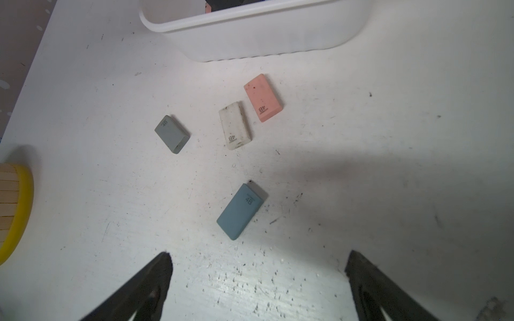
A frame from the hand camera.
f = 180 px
If grasping right here misses the dark grey eraser at pixel 174,135, was the gripper too far to the right or left in the camera view? right
Making a two-panel strip of the pink eraser at pixel 266,106 and the dark grey eraser at pixel 174,135 arranged as they are in the photo, which panel goes on the right, the pink eraser at pixel 266,106 or the dark grey eraser at pixel 174,135? the pink eraser
If pixel rows were numbered from the bottom of the photo upward, which of the blue eraser at pixel 241,209 or the white eraser at pixel 236,133 would sit on a higher-numbered row? the white eraser
